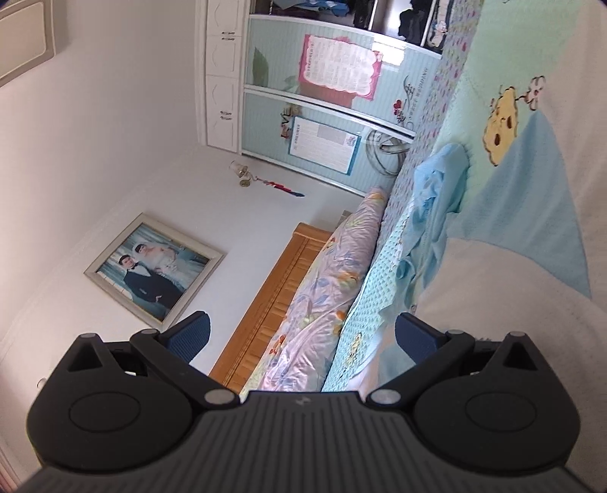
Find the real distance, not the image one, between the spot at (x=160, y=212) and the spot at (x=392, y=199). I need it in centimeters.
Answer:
My estimate is 185.6 centimeters.
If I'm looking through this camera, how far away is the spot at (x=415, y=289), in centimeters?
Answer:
About 32.2 centimeters from the camera.
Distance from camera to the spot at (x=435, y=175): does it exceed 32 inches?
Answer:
No.
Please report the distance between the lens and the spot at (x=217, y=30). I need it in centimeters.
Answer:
192.9 centimeters, roughly.
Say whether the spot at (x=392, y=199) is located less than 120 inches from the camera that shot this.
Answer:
Yes.
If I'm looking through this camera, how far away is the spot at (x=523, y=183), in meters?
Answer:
Somewhere near 0.135 meters.
